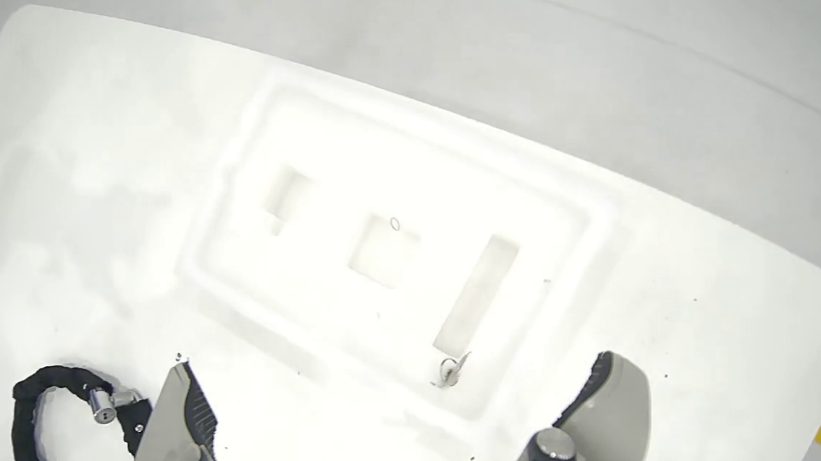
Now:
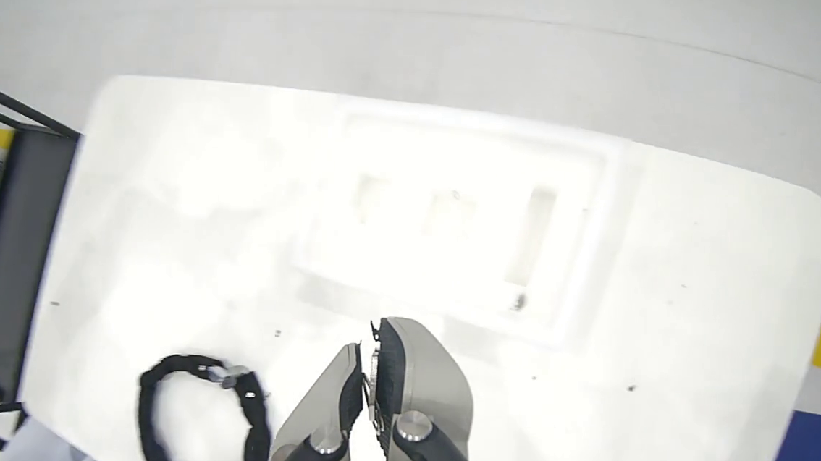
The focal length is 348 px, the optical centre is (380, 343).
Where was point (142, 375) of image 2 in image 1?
[16, 385]
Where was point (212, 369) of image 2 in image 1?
[94, 392]
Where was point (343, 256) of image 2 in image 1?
[254, 279]
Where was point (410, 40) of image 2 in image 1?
[405, 0]
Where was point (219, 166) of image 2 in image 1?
[123, 133]
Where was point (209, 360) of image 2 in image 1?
[94, 379]
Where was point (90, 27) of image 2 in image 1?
out of view
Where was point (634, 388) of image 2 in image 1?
out of view
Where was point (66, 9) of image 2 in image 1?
out of view
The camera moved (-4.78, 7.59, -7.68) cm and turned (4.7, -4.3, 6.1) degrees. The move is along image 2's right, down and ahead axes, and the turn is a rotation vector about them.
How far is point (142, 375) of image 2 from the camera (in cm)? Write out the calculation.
Match in image 1: (16, 385)
Lens distortion: too large to triangulate
Estimated depth ≈ 47.3 cm
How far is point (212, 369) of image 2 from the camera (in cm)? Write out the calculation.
Match in image 1: (94, 392)
Lens distortion: too large to triangulate
Estimated depth ≈ 43.4 cm
